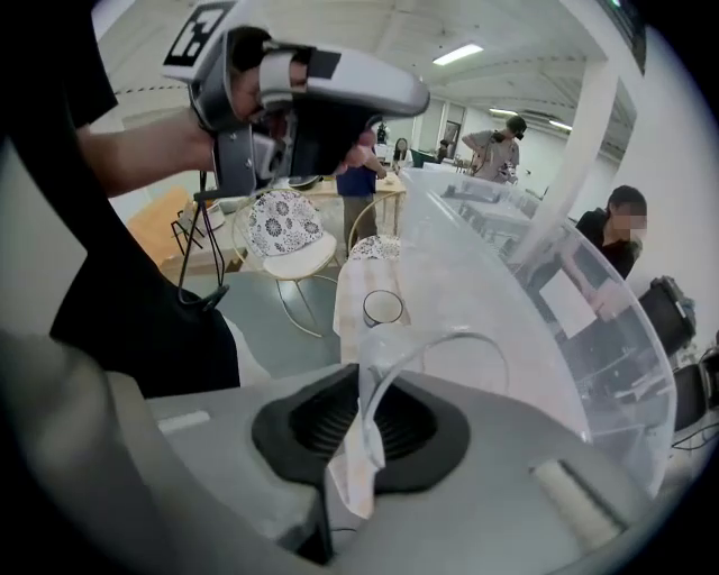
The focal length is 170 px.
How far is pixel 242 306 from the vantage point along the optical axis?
116.1 cm

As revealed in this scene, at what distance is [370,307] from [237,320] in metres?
1.224

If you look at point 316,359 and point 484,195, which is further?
point 316,359

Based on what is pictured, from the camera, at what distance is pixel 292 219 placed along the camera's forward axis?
884mm

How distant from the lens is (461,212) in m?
0.378

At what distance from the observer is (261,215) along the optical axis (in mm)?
774

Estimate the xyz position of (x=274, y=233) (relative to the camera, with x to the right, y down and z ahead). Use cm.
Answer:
(-47.5, -26.6, 82.4)

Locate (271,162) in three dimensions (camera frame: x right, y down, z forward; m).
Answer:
(-0.070, -0.091, 0.102)

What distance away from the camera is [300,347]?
989mm

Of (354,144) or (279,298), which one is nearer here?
(354,144)

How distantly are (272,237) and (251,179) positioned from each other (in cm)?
83.9

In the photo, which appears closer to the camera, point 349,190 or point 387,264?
point 387,264

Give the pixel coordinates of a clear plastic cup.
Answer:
[444,353]

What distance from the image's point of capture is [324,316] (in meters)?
1.141

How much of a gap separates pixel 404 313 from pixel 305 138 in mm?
407

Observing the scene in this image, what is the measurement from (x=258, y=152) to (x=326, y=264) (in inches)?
29.77

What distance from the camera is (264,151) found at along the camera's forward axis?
3.58 inches

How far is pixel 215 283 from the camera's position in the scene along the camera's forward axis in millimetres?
1314
